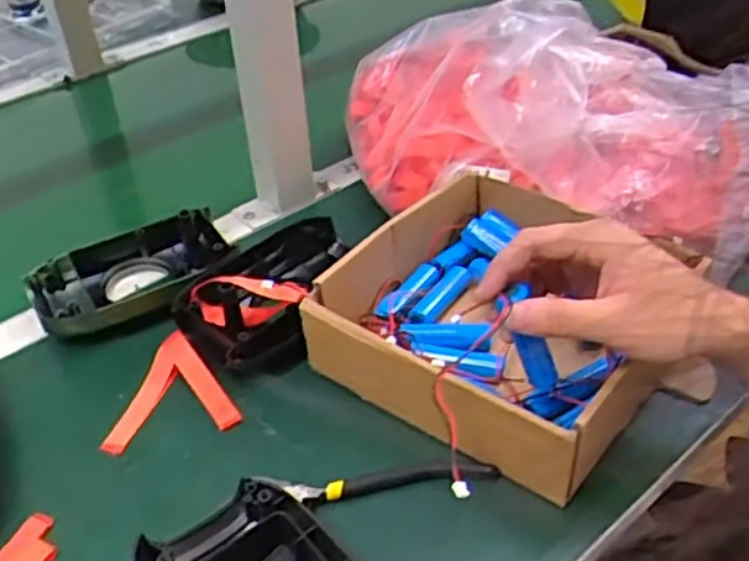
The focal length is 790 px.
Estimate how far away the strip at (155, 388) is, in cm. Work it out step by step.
Endpoints: (102, 451), (211, 371)
Physical size ≈ 9.5 cm
Apparent size = √((211 − 102)² + (451 − 371)²) = 135 px
Depth = focal length × physical size / apparent size = 790 × 9.5 / 135 = 55.6 cm
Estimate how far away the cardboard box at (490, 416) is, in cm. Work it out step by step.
Endpoints: (368, 235), (579, 489)
Physical size ≈ 23.5 cm
Apparent size = √((579 − 368)² + (489 − 235)²) = 330 px
Depth = focal length × physical size / apparent size = 790 × 23.5 / 330 = 56.3 cm
